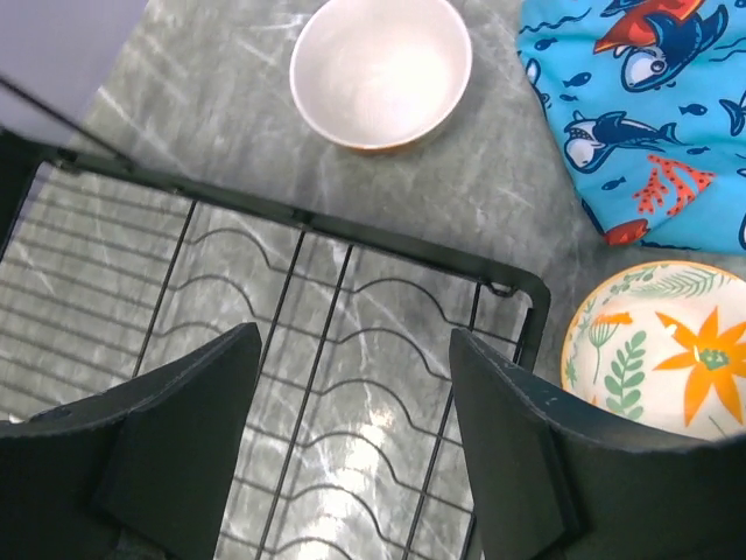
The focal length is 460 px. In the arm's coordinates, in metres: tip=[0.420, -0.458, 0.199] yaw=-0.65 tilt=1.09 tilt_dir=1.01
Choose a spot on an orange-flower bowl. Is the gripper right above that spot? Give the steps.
Orange-flower bowl: at (654, 352)
Spot straight below the gripper: (406, 359)
Gap right in the image ≈ 0.158 m
Gap up in the image ≈ 0.004 m
Image right, in the arm's axes = (cos(yaw), sin(yaw)) = (cos(-0.65), sin(-0.65)) = (0.796, -0.605)
Image up, in the arm's axes = (-sin(yaw), cos(yaw)) = (0.605, 0.796)
Move = gap right × image right + gap up × image up = 0.158 × (0.796, -0.605) + 0.004 × (0.605, 0.796) = (0.128, -0.092) m
Target = tip + move = (0.420, -0.458) + (0.128, -0.092) = (0.548, -0.550) m
Distance to move = √(0.128² + (-0.092)²) = 0.158 m
Lined up (within 0.02 m)? 0.158 ≥ 0.02, so no
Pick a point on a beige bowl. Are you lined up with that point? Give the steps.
Beige bowl: at (381, 67)
Spot straight below the gripper: (406, 359)
Gap right in the image ≈ -0.016 m
Gap up in the image ≈ 0.216 m
Image right, in the arm's axes = (cos(yaw), sin(yaw)) = (cos(-0.65), sin(-0.65)) = (0.796, -0.605)
Image up, in the arm's axes = (-sin(yaw), cos(yaw)) = (0.605, 0.796)
Move = gap right × image right + gap up × image up = -0.016 × (0.796, -0.605) + 0.216 × (0.605, 0.796) = (0.118, 0.182) m
Target = tip + move = (0.420, -0.458) + (0.118, 0.182) = (0.538, -0.276) m
Distance to move = √(0.118² + 0.182²) = 0.217 m
Lined up (within 0.02 m)? 0.217 ≥ 0.02, so no
